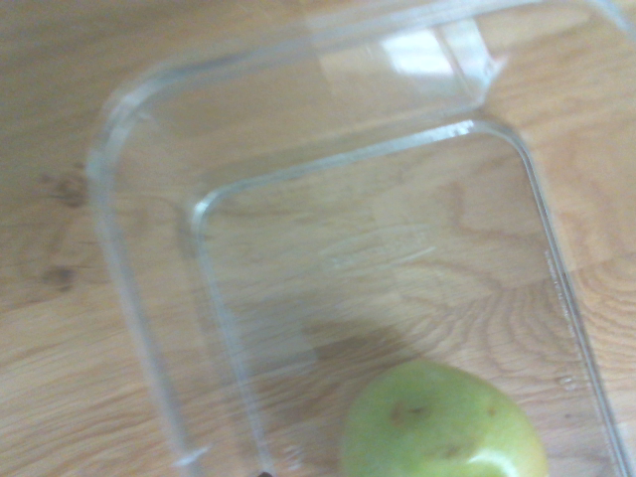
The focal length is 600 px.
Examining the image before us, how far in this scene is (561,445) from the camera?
0.283 m

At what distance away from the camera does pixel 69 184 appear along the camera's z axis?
0.889 feet

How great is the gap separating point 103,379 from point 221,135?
0.121 metres

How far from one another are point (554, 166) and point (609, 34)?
0.069 metres

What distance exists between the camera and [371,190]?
0.946 feet

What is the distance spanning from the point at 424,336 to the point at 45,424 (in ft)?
0.567

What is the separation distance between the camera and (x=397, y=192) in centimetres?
28.9

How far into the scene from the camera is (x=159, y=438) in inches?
10.49

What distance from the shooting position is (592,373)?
0.287 m

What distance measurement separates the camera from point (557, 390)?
28.5cm

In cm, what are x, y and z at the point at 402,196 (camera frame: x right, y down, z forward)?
(4.0, -1.8, 28.9)

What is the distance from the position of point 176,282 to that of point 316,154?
3.50 inches

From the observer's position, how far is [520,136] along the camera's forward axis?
0.957ft

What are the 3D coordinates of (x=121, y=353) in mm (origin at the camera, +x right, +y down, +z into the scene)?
(-87, 53, 268)
